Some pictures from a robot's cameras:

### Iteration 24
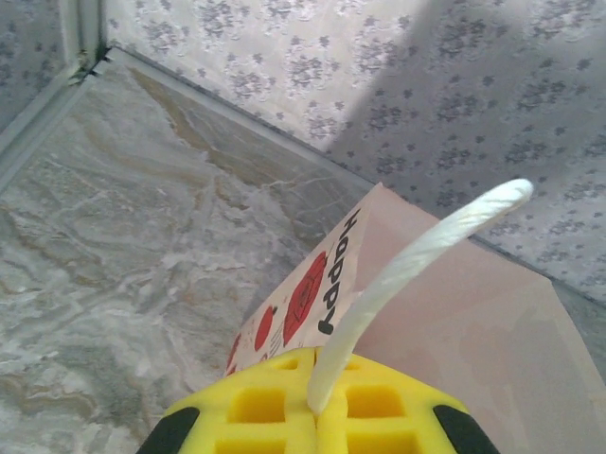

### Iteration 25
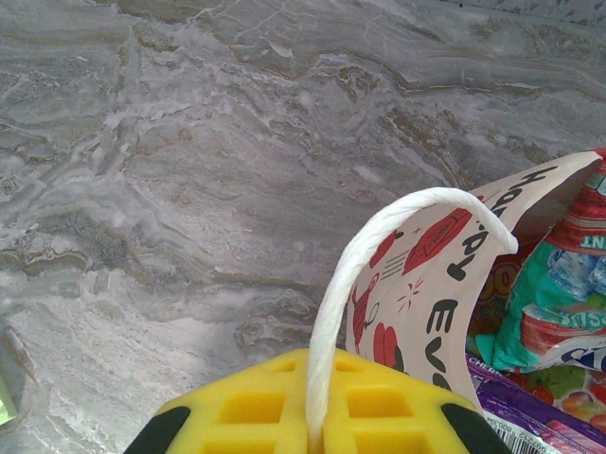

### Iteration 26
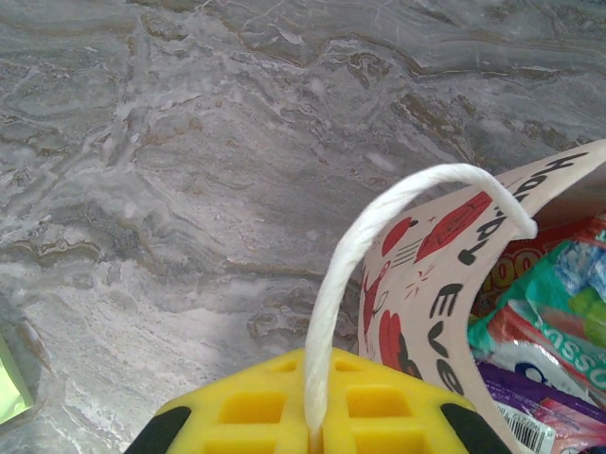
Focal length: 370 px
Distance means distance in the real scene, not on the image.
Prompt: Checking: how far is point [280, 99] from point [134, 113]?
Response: 15.3 centimetres

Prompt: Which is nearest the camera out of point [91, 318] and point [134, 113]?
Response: point [91, 318]

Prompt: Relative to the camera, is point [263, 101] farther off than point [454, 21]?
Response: no

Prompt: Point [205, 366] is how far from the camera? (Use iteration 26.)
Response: 33.2 centimetres

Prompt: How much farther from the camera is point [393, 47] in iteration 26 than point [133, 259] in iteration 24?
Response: 7.7 centimetres

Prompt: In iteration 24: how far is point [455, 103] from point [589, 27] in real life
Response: 13.5 centimetres

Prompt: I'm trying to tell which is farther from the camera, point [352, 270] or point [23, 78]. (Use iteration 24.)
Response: point [23, 78]

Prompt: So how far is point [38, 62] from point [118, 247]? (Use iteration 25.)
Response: 21.8 centimetres

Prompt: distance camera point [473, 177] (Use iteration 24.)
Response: 53.0 centimetres

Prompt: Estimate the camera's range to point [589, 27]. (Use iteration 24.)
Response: 34.5 centimetres

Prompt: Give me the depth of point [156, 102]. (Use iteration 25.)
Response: 39.3 centimetres

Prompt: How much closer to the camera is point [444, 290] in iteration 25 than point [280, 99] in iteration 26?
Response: 26.7 centimetres

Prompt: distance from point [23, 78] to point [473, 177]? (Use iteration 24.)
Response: 57.1 centimetres

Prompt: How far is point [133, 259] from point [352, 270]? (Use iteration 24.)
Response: 29.5 centimetres

